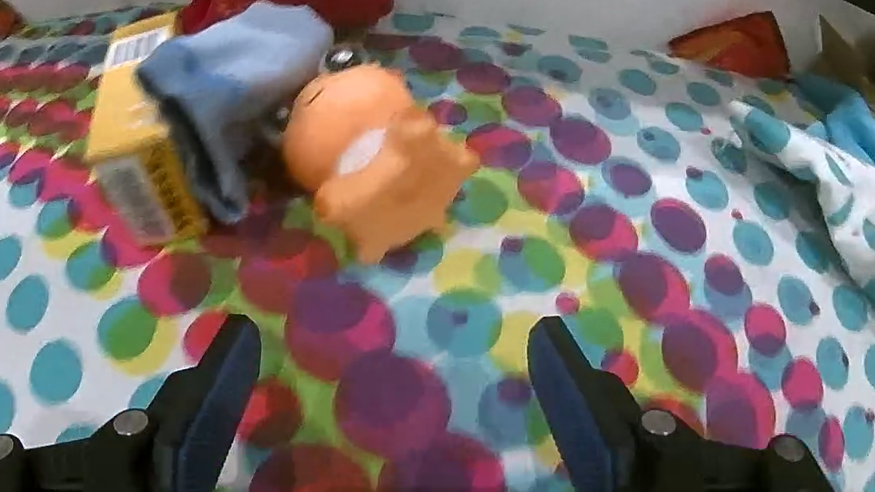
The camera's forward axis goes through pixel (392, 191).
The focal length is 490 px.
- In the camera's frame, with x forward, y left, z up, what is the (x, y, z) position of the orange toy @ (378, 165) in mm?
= (140, 4, 9)
